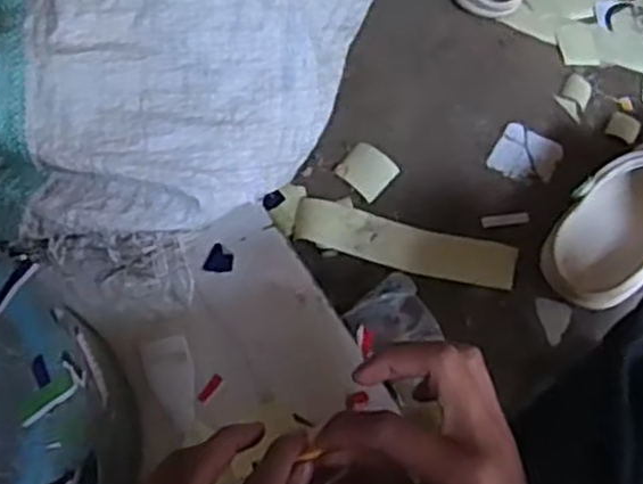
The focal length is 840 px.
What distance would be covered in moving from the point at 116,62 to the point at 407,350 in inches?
10.60

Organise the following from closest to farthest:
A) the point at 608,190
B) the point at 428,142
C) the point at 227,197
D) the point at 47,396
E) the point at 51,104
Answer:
the point at 47,396 → the point at 51,104 → the point at 227,197 → the point at 608,190 → the point at 428,142

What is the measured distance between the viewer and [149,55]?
55.0 centimetres

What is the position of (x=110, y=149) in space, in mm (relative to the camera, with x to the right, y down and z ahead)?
(-135, -59, 538)

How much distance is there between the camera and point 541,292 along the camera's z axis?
0.725 m

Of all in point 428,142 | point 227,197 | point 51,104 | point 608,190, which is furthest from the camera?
point 428,142

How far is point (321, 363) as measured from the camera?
23.70 inches

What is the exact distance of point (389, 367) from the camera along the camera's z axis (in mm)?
435

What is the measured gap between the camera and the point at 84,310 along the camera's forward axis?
0.606m

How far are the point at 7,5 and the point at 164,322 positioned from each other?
236 millimetres

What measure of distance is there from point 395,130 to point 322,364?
293 millimetres

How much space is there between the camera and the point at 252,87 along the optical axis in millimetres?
580

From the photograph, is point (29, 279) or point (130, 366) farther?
point (130, 366)

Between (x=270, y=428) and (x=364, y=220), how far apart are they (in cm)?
24.5

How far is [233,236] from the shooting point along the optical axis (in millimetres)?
634

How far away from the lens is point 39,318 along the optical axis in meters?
0.443

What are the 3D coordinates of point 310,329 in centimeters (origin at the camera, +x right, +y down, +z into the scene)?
(-0.8, 6.3, 61.3)

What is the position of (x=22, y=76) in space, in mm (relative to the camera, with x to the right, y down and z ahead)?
(-182, -100, 508)

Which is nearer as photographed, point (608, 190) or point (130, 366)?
point (130, 366)

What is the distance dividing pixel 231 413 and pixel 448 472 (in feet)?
0.719

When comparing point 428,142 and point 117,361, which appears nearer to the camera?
point 117,361

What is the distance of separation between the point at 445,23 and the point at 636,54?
21.2 cm

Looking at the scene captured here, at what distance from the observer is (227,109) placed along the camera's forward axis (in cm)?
57.3
